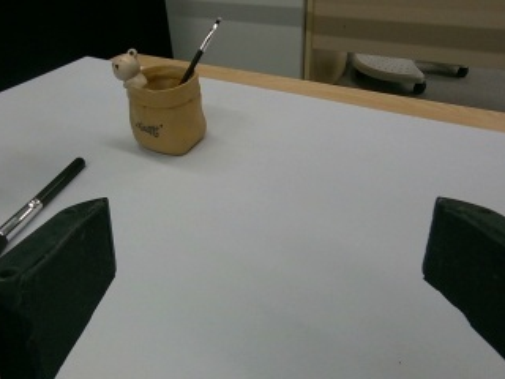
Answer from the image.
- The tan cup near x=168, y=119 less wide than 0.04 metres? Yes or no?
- No
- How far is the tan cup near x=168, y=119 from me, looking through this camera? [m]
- 0.350 metres
